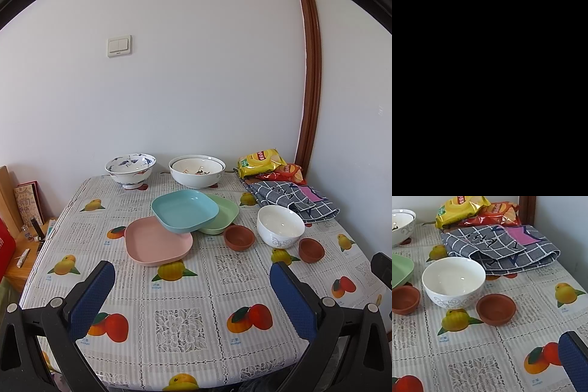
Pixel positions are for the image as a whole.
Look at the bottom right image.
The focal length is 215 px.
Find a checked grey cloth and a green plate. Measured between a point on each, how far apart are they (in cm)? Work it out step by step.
Checked grey cloth: pixel (498, 246), depth: about 55.6 cm
Green plate: pixel (394, 275), depth: about 50.9 cm
Gap in the image plane: about 27.3 cm
Depth gap = 55.6 - 50.9 = 4.7 cm
Distance = sqrt(gap in the image plane^2 + depth gap^2) = sqrt(27.3^2 + 4.7^2) = 27.7 cm
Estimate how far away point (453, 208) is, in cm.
66.1
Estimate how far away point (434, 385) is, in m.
0.291
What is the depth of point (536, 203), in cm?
79.4
